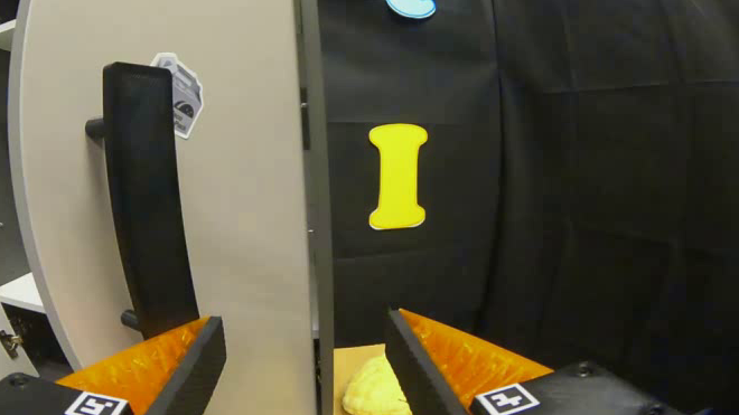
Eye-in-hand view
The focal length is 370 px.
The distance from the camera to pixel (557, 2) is 0.760 m.
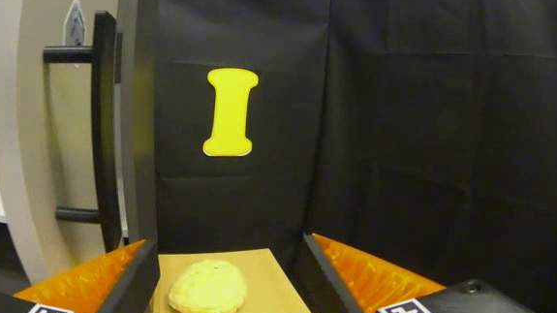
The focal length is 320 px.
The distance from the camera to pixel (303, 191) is 1.232 m.
